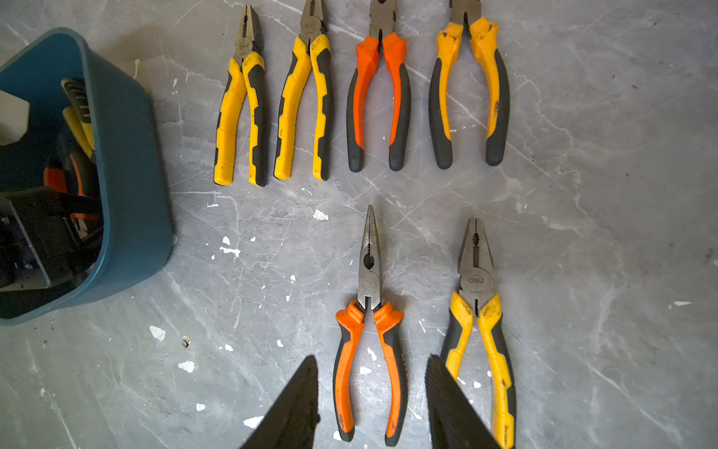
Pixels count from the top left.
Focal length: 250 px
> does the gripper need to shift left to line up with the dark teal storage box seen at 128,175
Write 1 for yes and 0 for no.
1
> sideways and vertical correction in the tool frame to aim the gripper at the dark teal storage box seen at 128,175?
left: 0.216 m, up: 0.025 m
